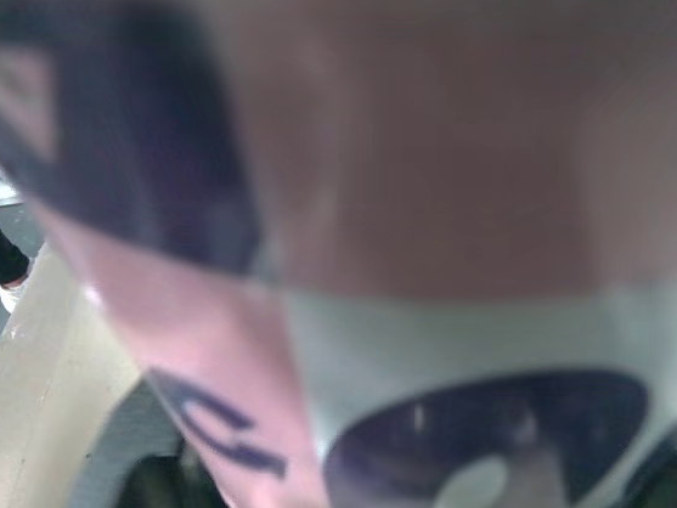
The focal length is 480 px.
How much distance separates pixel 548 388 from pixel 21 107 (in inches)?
3.42

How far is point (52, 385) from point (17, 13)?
0.14m

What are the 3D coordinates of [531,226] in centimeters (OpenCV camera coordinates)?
(2.1, -0.3, 5.3)

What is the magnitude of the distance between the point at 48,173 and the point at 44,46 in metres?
0.02

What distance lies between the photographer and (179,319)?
2.60 inches

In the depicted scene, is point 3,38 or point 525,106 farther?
point 3,38

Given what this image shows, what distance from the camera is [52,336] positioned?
184 millimetres

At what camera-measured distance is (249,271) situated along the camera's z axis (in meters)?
0.06

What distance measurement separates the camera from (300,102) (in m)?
0.05

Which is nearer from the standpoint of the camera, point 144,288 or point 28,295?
point 144,288

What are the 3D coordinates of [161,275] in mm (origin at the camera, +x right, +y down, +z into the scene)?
(-25, 3, 68)

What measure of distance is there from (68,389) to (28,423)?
0.62 inches

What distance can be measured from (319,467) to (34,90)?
0.07 metres

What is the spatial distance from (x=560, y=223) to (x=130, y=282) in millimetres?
59

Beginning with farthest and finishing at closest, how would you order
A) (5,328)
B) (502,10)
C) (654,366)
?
(5,328) → (654,366) → (502,10)

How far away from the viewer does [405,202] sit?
5.2cm

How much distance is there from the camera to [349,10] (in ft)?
0.17

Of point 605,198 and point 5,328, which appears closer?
point 605,198

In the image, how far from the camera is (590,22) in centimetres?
4.7

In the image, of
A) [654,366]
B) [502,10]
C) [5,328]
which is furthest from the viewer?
[5,328]

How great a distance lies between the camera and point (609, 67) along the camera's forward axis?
4.8 centimetres

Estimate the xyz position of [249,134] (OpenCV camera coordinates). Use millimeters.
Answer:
(-10, -13, 51)

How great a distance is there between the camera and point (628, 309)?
0.07 metres
